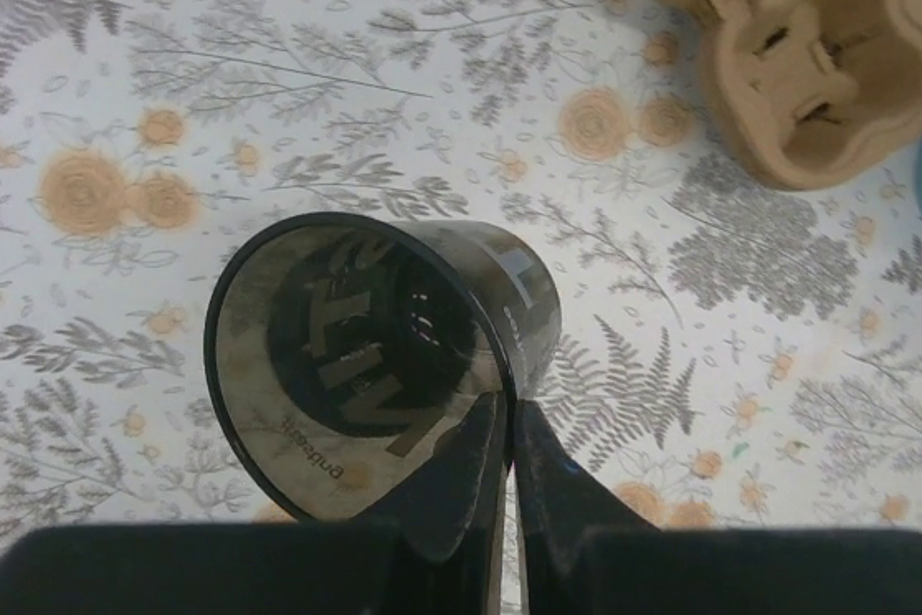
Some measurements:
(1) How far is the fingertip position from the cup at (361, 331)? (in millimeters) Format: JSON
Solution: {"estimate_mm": 91}
